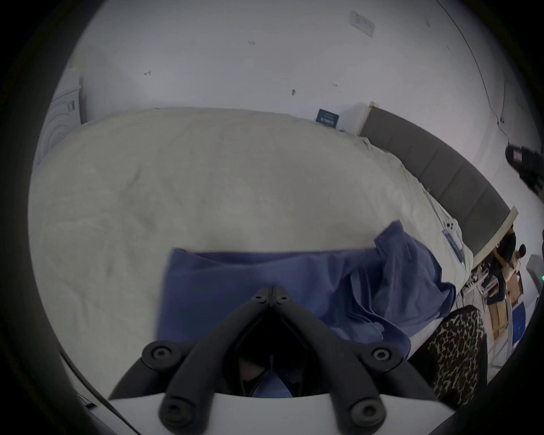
From where the picture was taken, the spot at 256,208 is about 23.2 centimetres away.
The estimated depth of the spot at 186,201 from the camera is 20.7 centimetres.
Between the spot at 280,224 and the spot at 163,144, the more distant from the lens is the spot at 163,144.
The straight-line distance between the spot at 186,201 and the spot at 201,164 is 10.3 centimetres.
In camera coordinates, the spot at 185,223 has a depth of 18.4 centimetres.
The spot at 185,223 lies at a distance from the spot at 163,144 of about 26.4 centimetres.
